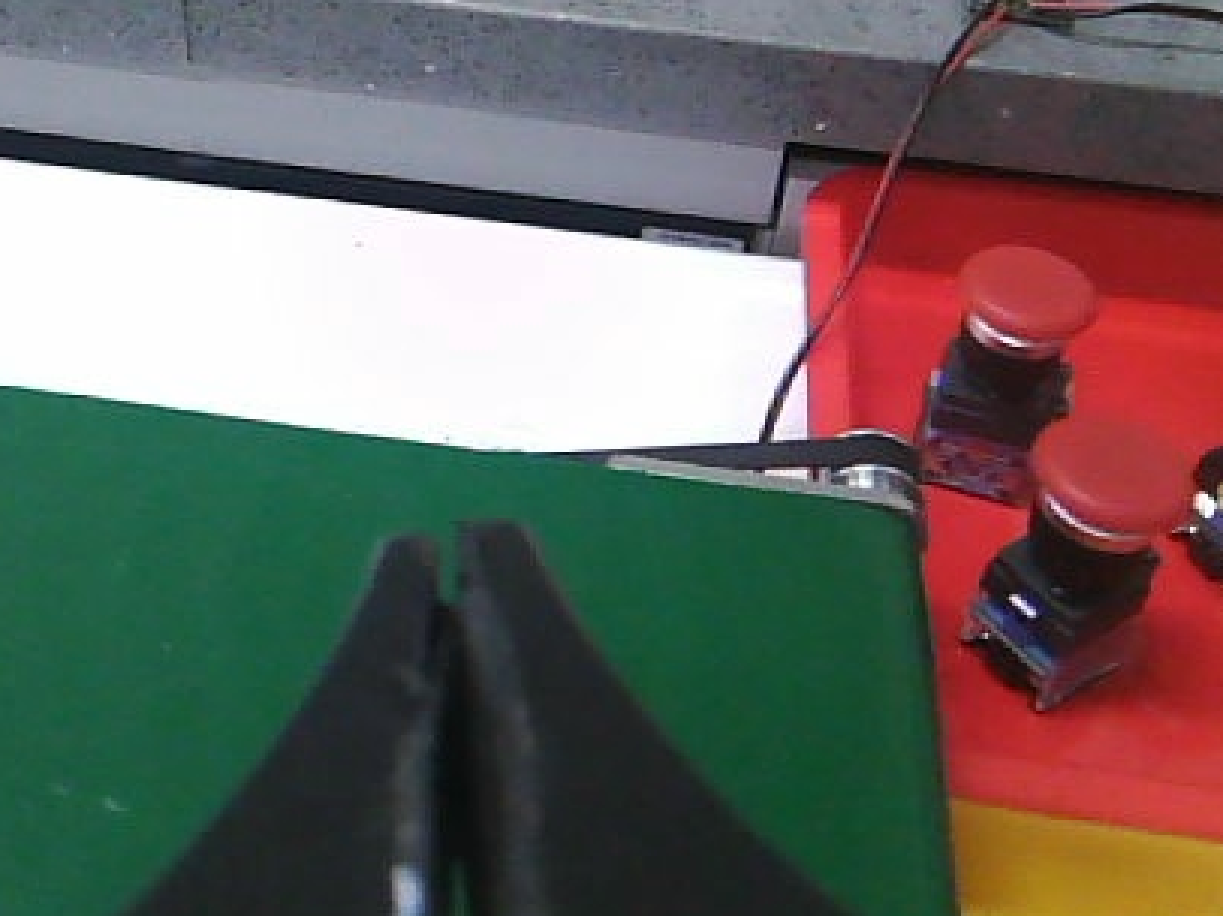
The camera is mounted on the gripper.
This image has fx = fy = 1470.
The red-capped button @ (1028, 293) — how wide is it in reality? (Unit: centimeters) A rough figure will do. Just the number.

4

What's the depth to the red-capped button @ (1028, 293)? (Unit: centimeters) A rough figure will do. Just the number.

42

